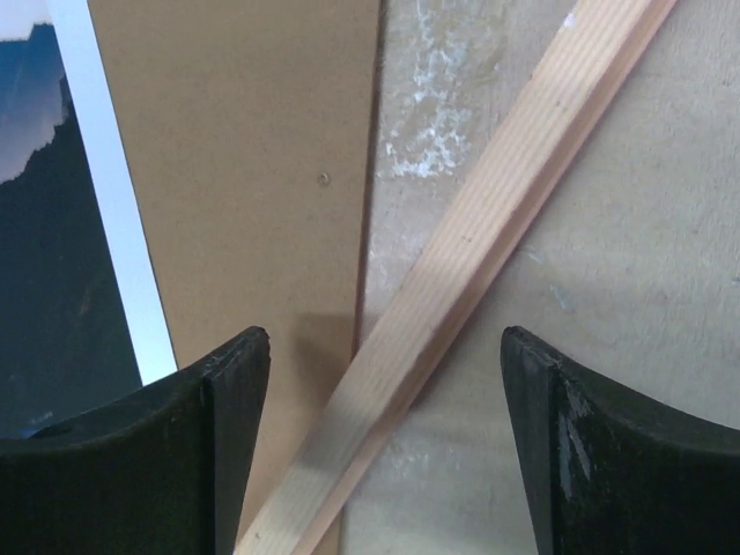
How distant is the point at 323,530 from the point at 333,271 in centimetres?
8.7

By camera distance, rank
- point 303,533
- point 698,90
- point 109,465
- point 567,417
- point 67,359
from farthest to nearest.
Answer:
1. point 67,359
2. point 303,533
3. point 698,90
4. point 567,417
5. point 109,465

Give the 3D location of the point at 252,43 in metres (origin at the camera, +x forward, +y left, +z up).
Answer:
(0.164, 0.038, 0.076)

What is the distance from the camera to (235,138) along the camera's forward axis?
6.63 inches

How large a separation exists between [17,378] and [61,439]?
0.17 meters

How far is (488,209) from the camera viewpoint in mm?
130

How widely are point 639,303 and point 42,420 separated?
0.727ft

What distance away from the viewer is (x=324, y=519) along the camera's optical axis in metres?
0.16

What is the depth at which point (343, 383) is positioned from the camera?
15.1 centimetres

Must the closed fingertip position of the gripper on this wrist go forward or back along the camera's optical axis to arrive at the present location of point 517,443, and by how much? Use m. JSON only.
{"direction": "back", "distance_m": 0.021}

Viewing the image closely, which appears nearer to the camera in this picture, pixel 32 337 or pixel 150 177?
pixel 150 177

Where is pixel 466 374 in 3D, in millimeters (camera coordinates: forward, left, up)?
(155, -30, -30)

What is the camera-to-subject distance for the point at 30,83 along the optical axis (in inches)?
7.46

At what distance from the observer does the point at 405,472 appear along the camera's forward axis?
6.41 inches

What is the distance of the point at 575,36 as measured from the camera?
0.12m

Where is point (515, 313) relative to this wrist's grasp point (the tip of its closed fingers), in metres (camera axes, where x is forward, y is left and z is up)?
(0.000, -0.039, 0.007)

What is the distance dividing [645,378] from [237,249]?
13.4cm

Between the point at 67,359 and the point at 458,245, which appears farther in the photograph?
the point at 67,359

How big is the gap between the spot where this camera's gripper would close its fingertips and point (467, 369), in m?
0.03

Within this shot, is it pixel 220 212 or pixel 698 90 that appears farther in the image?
pixel 220 212

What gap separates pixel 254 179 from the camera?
0.17 m

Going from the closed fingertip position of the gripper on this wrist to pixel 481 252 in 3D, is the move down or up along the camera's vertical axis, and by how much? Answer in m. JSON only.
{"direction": "up", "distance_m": 0.024}

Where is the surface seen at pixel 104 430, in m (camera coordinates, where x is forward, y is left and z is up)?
(0.075, 0.039, -0.023)

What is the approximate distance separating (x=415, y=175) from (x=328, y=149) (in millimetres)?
29

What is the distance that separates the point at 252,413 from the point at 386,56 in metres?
0.11

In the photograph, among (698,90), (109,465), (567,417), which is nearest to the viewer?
(109,465)

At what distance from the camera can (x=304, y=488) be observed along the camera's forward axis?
15.9 centimetres
